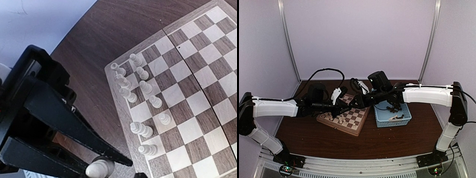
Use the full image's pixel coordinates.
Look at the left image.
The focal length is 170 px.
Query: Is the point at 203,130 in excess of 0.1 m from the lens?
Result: yes
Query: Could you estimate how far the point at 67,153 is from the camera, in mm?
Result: It's about 132 mm away.
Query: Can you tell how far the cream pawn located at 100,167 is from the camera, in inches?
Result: About 3.6 in from the camera.
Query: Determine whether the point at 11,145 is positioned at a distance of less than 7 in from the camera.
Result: yes
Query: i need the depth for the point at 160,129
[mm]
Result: 252 mm.
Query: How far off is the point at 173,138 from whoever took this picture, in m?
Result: Close to 0.237 m.
